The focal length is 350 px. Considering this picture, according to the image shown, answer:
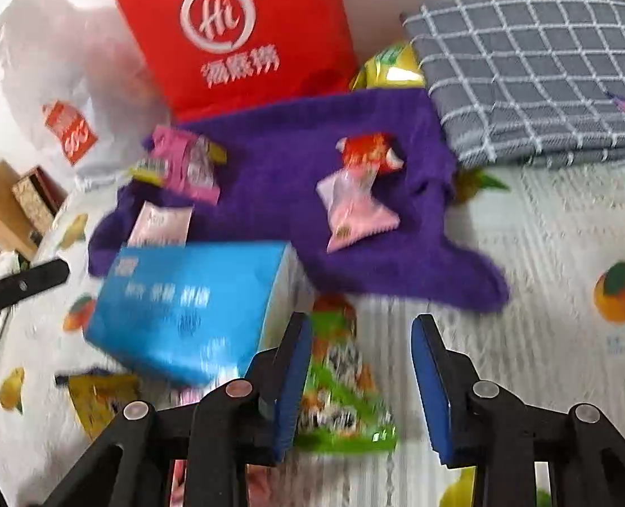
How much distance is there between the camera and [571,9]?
0.804 feet

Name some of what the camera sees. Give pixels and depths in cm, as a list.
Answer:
- folded grey checked cloth (551, 72): 25.7 cm
- yellow packet (389, 69): 32.8 cm
- purple towel (297, 173): 32.6 cm
- red paper bag (241, 10): 28.0 cm
- green packet (340, 386): 16.1 cm
- pale pink packet (159, 223): 31.5 cm

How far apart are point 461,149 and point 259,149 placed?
0.216 metres

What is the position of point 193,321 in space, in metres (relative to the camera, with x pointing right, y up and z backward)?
(-0.068, -0.039, -0.188)

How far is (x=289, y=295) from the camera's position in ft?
0.675

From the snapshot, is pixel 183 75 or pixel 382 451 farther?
pixel 183 75

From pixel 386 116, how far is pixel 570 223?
0.660 ft

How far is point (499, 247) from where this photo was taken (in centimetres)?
22.0

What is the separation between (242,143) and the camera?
0.385m

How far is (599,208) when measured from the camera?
0.679ft

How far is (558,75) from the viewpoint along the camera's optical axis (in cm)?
25.4

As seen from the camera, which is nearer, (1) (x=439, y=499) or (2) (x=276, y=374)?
(2) (x=276, y=374)

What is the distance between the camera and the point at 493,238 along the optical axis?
225 mm

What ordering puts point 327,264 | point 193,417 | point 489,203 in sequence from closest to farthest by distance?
point 193,417 → point 327,264 → point 489,203

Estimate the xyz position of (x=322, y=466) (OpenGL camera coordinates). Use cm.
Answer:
(0.2, -12.4, -17.5)

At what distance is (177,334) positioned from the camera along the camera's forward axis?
0.186 m

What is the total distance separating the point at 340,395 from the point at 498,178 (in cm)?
21.3

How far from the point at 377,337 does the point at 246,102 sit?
30.3 cm
